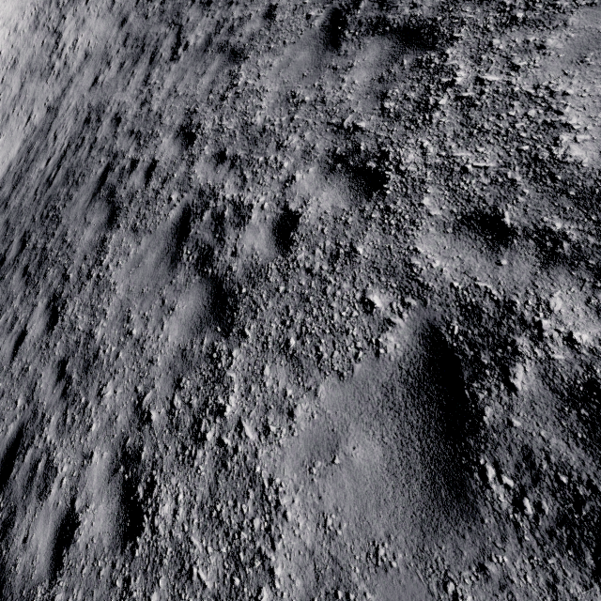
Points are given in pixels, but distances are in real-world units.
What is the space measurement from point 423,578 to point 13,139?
62.2 feet

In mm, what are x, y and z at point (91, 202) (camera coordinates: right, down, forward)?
(-4715, -2215, 6781)

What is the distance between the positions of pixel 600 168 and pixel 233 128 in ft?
15.7

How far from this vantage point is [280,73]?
5.04 m

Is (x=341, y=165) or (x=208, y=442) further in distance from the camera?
(x=341, y=165)

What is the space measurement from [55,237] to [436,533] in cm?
880

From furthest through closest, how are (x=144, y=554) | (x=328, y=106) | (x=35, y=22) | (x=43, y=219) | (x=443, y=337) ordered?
1. (x=35, y=22)
2. (x=43, y=219)
3. (x=328, y=106)
4. (x=144, y=554)
5. (x=443, y=337)

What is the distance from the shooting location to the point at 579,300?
6.36ft

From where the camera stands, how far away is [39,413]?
439 cm

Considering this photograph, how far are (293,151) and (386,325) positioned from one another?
2810mm

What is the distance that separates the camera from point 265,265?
342 cm

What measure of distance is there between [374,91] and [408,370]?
136 inches

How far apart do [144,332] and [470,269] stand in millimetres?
3839

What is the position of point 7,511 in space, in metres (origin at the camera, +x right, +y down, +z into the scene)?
(-3.74, 2.70, 3.85)

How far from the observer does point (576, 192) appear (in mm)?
2205

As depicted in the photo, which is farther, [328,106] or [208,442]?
[328,106]

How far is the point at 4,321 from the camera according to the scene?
21.2ft

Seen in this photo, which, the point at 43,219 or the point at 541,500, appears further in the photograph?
the point at 43,219

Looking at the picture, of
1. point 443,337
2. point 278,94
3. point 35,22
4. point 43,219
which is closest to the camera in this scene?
point 443,337

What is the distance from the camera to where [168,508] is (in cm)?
275

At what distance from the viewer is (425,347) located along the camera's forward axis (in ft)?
7.41

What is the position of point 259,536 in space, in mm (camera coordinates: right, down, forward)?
(-310, 1794, 2283)

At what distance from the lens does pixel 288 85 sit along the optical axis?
476 cm
